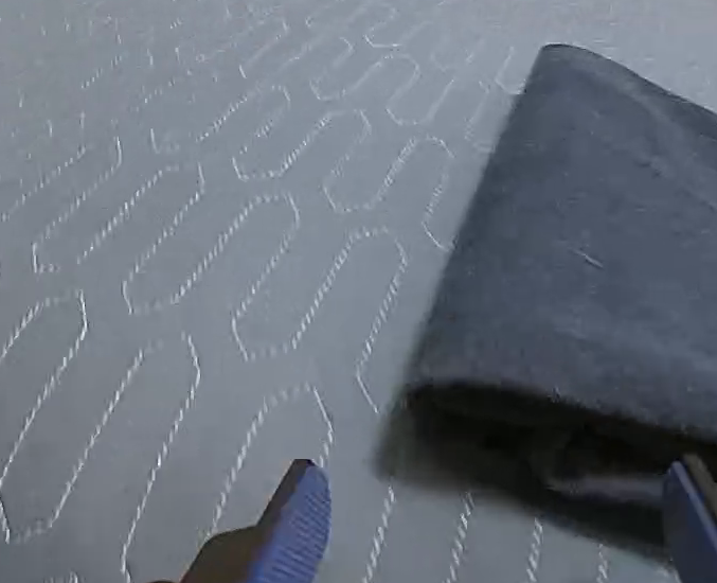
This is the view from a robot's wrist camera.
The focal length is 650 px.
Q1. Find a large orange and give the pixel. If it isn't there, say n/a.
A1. n/a

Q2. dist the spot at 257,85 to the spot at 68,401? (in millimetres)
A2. 162

